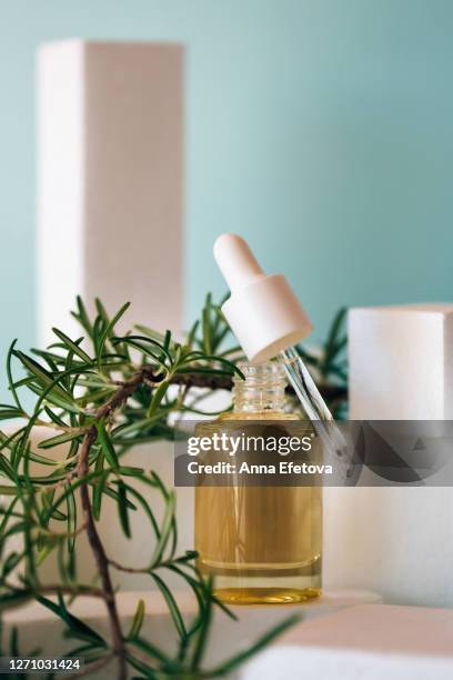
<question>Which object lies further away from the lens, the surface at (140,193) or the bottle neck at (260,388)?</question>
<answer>the surface at (140,193)</answer>
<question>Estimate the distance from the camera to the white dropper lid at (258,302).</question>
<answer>approx. 41.5 centimetres</answer>
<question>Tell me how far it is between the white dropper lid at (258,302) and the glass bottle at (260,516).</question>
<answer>approx. 6.1 centimetres</answer>
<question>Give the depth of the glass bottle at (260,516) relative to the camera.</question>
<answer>approx. 42.8 centimetres</answer>
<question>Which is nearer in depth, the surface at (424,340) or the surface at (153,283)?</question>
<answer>the surface at (424,340)</answer>
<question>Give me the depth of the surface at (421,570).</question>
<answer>approx. 44.1 centimetres</answer>
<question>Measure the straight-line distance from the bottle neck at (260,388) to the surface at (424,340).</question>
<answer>approx. 5.3 centimetres</answer>
